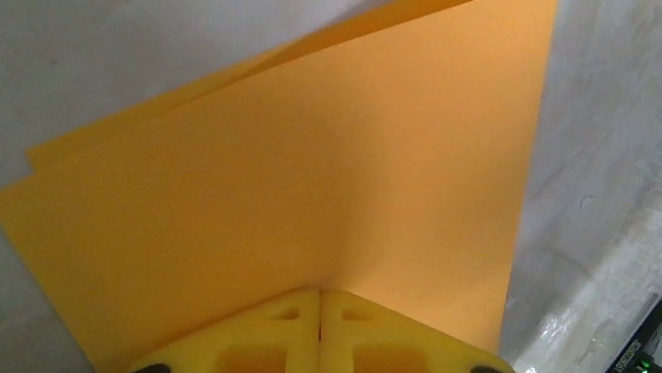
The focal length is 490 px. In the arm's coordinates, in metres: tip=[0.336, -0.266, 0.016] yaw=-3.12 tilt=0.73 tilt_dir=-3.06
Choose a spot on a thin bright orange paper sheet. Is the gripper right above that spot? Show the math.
Thin bright orange paper sheet: at (352, 158)
Spot straight below the gripper: (314, 310)
Error right in the image ≈ 0.003 m
Error up in the image ≈ 0.034 m
Image right, in the arm's axes = (cos(yaw), sin(yaw)) = (cos(-3.12), sin(-3.12)) = (-1.000, -0.022)
Image up, in the arm's axes = (-sin(yaw), cos(yaw)) = (0.022, -1.000)
Move = error right × image right + error up × image up = 0.003 × (-1.000, -0.022) + 0.034 × (0.022, -1.000) = (-0.002, -0.034) m
New position = tip + move = (0.336, -0.266) + (-0.002, -0.034) = (0.334, -0.300) m
Length of the move = √((-0.002)² + (-0.034)²) = 0.034 m
Lined up (within 0.02 m)? 0.034 ≥ 0.02, so no
